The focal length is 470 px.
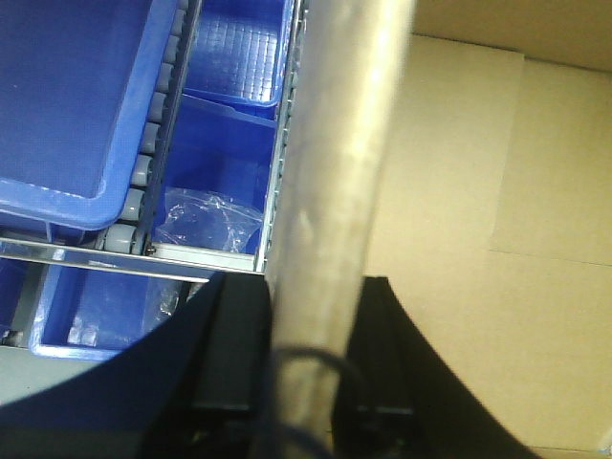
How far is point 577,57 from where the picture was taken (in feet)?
1.112

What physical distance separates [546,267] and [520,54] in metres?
0.153

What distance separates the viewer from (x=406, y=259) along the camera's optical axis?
1.058 ft

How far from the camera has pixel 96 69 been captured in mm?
468

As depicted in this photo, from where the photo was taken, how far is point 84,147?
43.1cm

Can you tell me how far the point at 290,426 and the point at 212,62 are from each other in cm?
97.0

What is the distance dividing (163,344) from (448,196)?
0.279m

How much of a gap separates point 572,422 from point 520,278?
0.335 ft

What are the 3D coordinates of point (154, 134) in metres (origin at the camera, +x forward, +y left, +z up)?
(0.488, 0.145, 0.076)

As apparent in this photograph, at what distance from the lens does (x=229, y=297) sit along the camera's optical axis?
10.3 cm

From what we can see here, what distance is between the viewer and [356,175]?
3.04 inches

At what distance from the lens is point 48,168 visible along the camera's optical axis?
416mm

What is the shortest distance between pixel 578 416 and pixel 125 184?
1.144 feet

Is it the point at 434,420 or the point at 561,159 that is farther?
the point at 561,159

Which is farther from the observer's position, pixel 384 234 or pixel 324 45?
pixel 384 234

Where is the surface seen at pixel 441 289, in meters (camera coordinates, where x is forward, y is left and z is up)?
(0.324, -0.100, -0.055)

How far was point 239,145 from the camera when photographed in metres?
0.961

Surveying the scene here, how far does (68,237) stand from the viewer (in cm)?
39.4

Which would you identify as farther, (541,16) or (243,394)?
(541,16)

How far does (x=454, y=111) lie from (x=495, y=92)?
0.111ft

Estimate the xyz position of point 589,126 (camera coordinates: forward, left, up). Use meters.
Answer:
(0.348, -0.215, 0.060)
